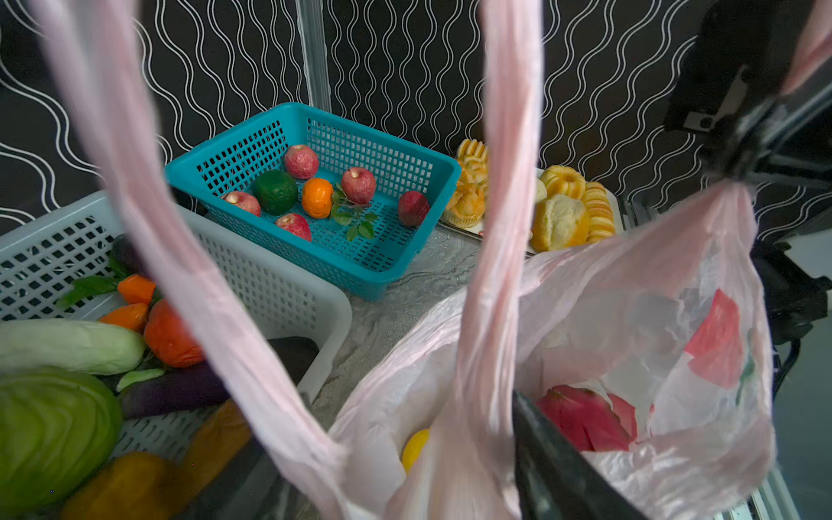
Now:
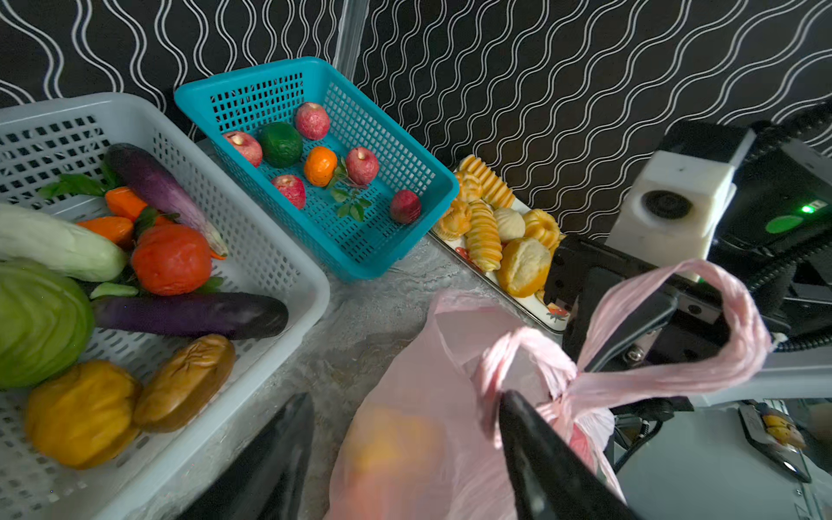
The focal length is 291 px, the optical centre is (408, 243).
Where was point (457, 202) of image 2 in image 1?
[464, 185]
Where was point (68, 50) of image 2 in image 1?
[57, 163]
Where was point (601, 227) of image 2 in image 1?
[629, 158]
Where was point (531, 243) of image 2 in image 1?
[558, 199]
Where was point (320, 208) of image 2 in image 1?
[329, 238]
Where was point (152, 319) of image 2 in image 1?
[178, 394]
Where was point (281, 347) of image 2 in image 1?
[309, 379]
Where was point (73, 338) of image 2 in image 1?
[96, 433]
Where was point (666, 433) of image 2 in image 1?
[807, 359]
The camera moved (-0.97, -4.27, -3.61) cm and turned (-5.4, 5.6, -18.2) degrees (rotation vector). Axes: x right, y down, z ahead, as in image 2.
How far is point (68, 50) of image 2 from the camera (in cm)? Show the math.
Same point in image 1: (57, 163)
Lens distortion: small, but non-square pixels can throw off triangulation
Depth by eye ≈ 30.3 cm
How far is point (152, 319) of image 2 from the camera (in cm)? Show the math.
Same point in image 1: (178, 394)
Lens distortion: small, but non-square pixels can throw off triangulation
Depth by eye ≈ 29.5 cm
